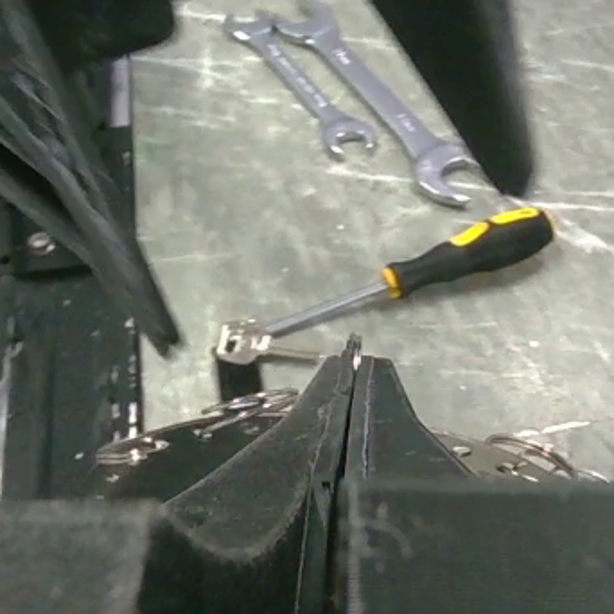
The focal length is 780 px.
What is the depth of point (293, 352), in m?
0.410
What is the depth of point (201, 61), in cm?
54.9
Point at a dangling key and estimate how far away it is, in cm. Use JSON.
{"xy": [246, 345], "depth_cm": 40.7}
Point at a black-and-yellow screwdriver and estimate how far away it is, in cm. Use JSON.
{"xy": [501, 239], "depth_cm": 43.1}
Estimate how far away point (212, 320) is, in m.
0.421
